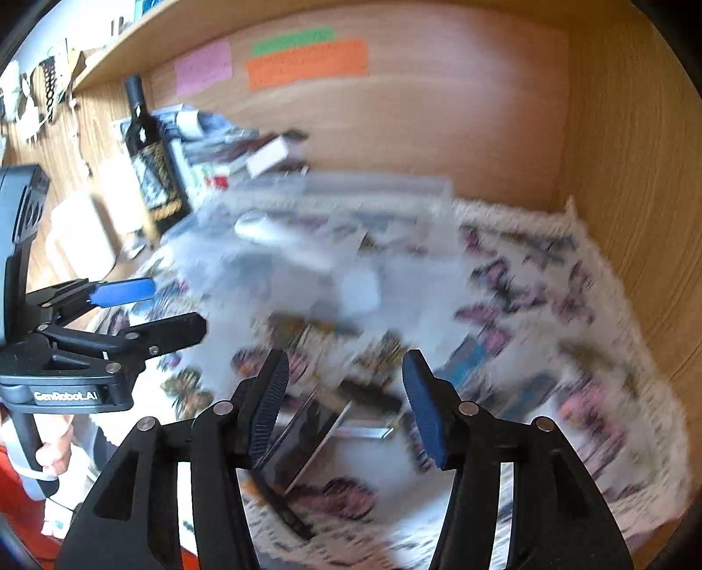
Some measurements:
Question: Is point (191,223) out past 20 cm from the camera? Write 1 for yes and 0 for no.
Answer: 1

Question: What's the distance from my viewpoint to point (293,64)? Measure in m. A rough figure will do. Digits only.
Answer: 0.31

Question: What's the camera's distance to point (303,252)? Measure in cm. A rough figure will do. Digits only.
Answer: 26

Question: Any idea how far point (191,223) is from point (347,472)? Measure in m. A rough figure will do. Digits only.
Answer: 0.26

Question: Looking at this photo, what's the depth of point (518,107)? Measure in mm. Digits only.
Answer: 266

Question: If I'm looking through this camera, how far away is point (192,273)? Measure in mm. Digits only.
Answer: 286

